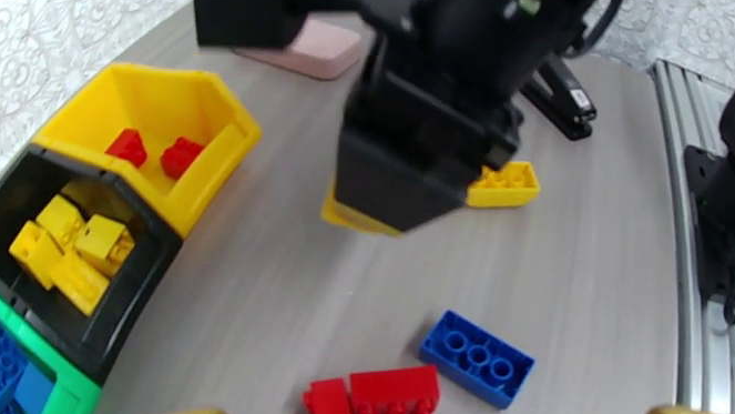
For the quickest grab of the yellow bin seen at (166, 104), should the gripper parked at the left or right edge of the picture be used? -> left
If a gripper carried one of them right in front of its camera, which would leave more of the scene visible, the yellow bin seen at (166, 104) or the blue brick seen at (468, 355)? -> the blue brick
